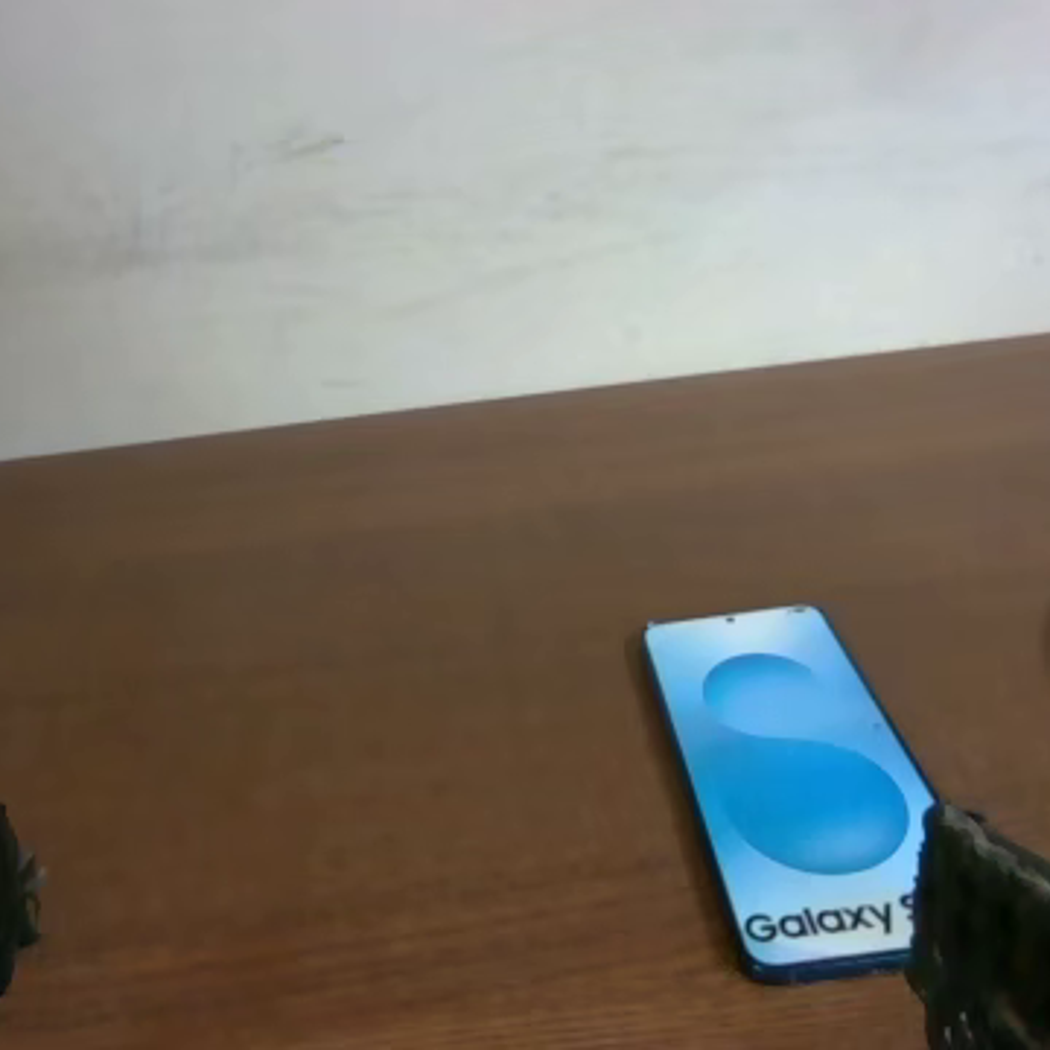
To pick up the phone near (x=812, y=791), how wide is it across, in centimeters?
Roughly 7.4 centimeters.
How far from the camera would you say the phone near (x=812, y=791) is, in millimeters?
Roughly 311 millimeters.
